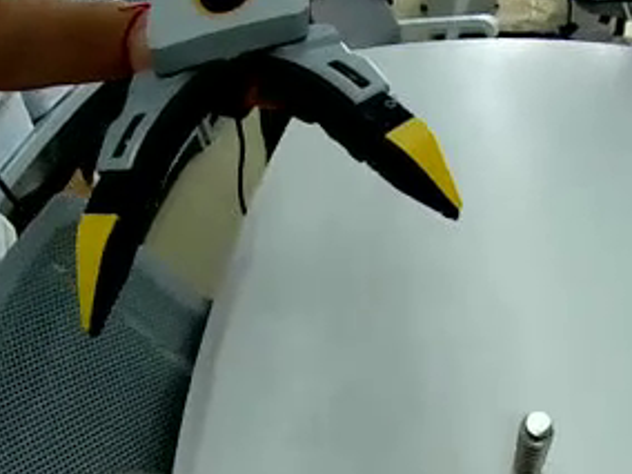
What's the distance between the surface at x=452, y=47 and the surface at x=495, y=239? Estimated: 39.4 centimetres.
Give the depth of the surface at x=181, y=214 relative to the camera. Approximately 187.4 centimetres.
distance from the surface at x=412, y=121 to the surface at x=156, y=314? Close to 23.8 centimetres.
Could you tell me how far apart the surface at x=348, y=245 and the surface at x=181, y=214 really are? Looks like 162.5 centimetres.
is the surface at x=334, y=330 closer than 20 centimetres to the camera no
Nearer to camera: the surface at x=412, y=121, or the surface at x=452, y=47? The surface at x=412, y=121, by the look of it.
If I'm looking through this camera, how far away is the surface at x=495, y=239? It's roughly 32.3 centimetres from the lens.
